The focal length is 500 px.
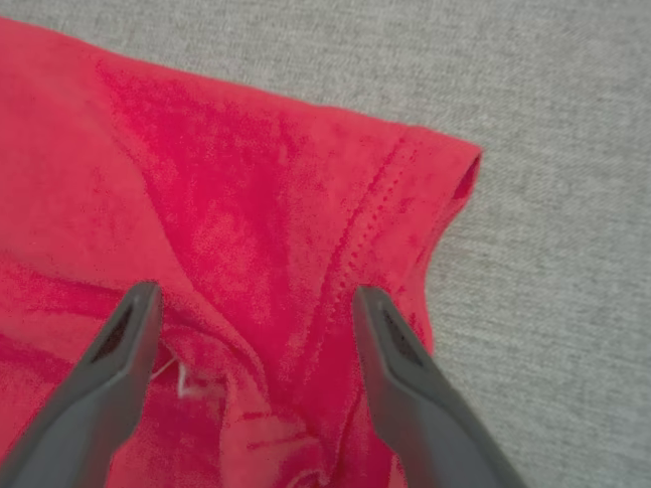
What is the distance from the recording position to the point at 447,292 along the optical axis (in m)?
0.13

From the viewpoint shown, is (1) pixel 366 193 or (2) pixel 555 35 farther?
(2) pixel 555 35

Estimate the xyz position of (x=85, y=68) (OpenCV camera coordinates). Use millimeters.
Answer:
(-71, -53, 138)

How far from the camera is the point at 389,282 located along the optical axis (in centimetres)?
11.5

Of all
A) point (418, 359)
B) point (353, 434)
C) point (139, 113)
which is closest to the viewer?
point (418, 359)

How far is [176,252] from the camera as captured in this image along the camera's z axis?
12.7 cm

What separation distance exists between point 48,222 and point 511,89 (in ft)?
0.44

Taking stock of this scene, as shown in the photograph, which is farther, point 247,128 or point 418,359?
point 247,128

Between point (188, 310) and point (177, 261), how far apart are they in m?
0.01

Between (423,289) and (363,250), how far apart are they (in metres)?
0.02

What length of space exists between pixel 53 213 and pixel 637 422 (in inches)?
6.02

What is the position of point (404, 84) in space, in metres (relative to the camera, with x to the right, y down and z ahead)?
(0.022, -0.045, 0.147)

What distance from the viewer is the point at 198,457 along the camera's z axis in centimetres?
12.0

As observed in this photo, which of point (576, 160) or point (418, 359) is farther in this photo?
point (576, 160)

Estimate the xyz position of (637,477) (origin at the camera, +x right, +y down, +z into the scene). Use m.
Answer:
(0.069, 0.052, 0.121)

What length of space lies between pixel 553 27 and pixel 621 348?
0.09 m

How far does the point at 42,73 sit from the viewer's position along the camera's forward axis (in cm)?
13.4

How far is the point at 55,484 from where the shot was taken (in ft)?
0.19

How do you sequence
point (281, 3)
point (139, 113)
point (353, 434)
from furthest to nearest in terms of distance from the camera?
point (281, 3), point (139, 113), point (353, 434)

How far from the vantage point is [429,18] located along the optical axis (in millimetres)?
154

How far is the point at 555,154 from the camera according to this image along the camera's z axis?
141mm

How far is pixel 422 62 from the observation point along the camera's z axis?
0.15m
